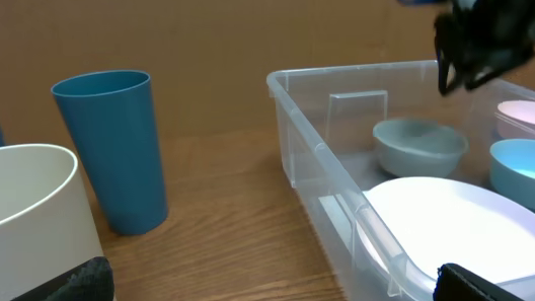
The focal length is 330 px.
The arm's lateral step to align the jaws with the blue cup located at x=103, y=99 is 15.4 centimeters to the left.
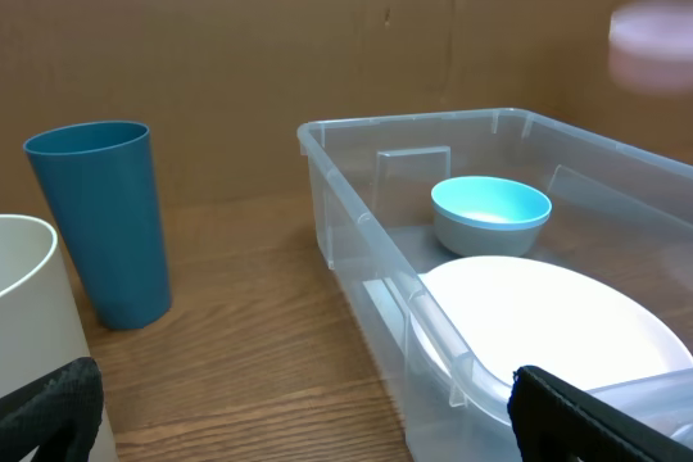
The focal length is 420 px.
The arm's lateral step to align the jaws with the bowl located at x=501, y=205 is 20.7 centimeters to the right.
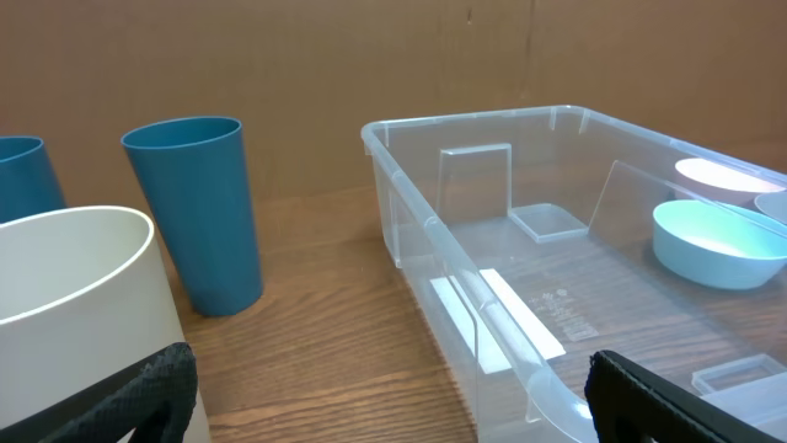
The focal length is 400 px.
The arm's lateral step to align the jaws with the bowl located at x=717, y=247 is 27.7 centimeters to the right.
